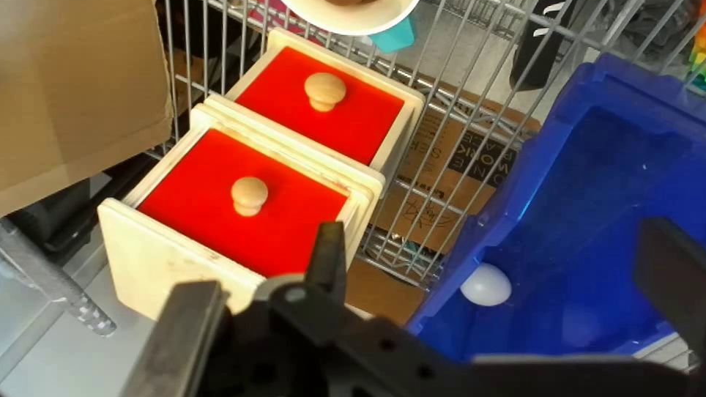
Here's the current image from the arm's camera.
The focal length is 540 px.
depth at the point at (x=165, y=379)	9.3cm
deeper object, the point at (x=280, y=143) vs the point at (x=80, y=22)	The point at (x=80, y=22)
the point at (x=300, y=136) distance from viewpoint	39.8cm
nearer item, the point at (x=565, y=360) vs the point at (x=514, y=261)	The point at (x=565, y=360)
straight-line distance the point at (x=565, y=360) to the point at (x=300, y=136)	32.1cm
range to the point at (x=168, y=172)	37.5cm
